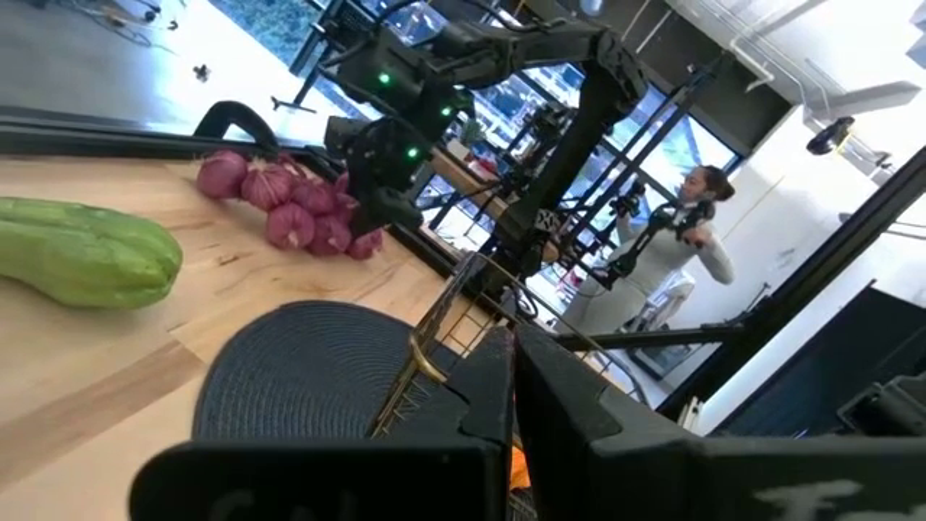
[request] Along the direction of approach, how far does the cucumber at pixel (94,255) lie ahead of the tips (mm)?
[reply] 148
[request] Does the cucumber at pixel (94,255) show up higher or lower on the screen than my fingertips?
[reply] higher
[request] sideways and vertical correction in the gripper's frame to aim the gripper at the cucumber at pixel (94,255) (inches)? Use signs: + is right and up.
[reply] (-8.6, -1.1)
